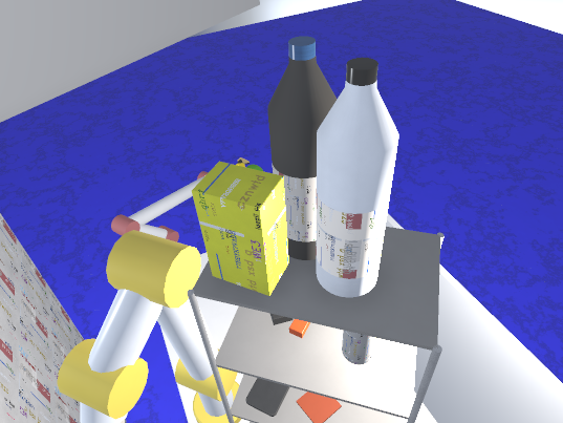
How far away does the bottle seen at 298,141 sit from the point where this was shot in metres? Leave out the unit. 0.495
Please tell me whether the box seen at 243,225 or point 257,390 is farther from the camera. point 257,390
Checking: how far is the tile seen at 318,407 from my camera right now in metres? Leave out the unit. 0.865
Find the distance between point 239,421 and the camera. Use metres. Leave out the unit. 1.055
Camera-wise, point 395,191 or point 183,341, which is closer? point 183,341
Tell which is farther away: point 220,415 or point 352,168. point 220,415
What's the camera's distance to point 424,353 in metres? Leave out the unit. 1.357
